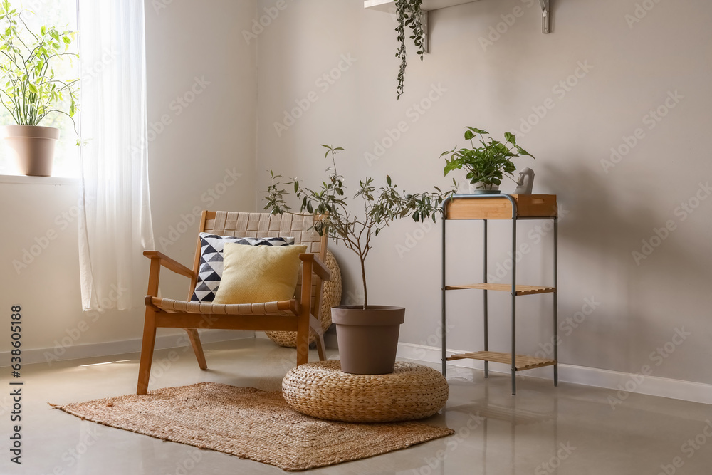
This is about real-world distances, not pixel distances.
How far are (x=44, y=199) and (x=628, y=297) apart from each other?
9.25 ft

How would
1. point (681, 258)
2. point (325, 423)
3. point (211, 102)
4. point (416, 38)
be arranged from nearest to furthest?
point (325, 423)
point (681, 258)
point (416, 38)
point (211, 102)

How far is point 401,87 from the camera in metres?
3.33

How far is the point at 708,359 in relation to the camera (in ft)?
8.80

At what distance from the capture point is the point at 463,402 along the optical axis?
266cm

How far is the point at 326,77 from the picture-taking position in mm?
4016

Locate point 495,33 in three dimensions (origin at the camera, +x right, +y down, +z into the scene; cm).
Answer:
(67, -97, 329)

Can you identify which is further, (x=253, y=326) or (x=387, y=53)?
(x=387, y=53)

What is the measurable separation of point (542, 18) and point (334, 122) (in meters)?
1.34

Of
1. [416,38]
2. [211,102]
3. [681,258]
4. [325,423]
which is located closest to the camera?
[325,423]

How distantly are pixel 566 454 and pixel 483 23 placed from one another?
213 centimetres

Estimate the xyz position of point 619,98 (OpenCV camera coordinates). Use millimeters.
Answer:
(1108, -583, 2904)

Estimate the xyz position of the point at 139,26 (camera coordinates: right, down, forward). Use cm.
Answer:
(-117, -113, 372)

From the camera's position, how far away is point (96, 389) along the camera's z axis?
2.85 metres

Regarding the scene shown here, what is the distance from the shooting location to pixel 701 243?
270 cm

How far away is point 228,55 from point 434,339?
2168 mm

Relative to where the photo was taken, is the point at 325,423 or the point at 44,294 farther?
the point at 44,294

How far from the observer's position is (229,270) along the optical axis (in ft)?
9.74

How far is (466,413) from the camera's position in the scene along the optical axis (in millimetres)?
2494

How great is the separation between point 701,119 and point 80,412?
2567 millimetres

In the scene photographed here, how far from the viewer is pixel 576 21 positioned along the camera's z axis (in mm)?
3023

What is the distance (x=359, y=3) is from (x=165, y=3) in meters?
1.12
